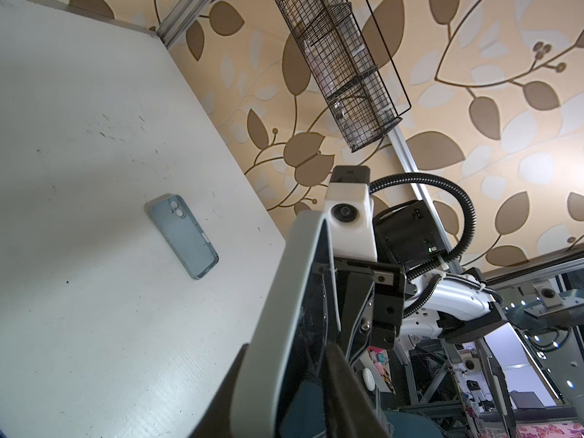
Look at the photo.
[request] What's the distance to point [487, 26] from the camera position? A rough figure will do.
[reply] Point [487, 26] lies at roughly 20 inches from the camera.
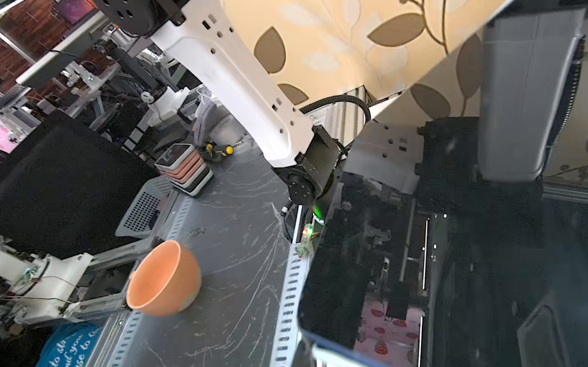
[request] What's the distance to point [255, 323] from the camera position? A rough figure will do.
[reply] Point [255, 323] lies at roughly 19 inches from the camera.
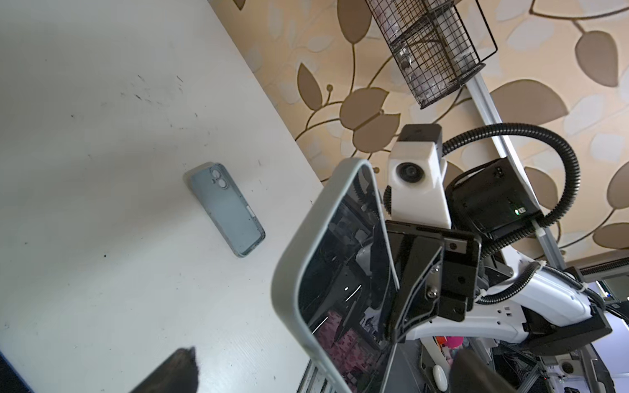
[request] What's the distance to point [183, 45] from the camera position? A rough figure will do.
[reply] Point [183, 45] lies at roughly 22 inches from the camera.
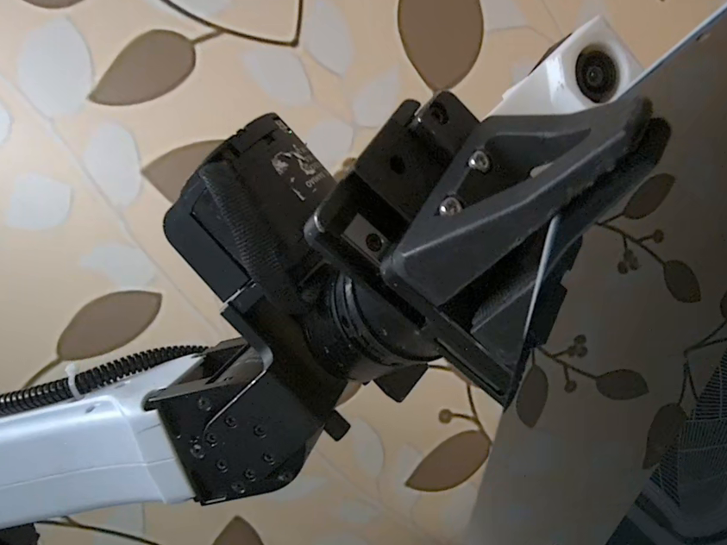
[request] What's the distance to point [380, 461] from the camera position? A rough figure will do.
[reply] Point [380, 461] lies at roughly 27 inches from the camera.
